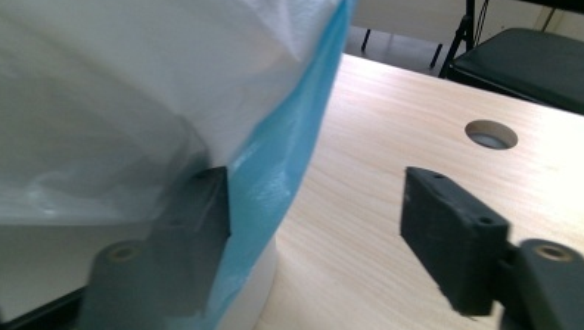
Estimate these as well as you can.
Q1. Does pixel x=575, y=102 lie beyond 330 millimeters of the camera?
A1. Yes

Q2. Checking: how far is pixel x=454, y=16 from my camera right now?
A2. 132 centimeters

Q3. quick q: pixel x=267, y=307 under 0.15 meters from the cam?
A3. No

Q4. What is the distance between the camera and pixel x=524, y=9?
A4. 116 centimeters

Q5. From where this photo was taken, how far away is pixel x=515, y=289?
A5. 7 centimeters

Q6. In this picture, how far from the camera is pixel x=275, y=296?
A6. 23 centimeters

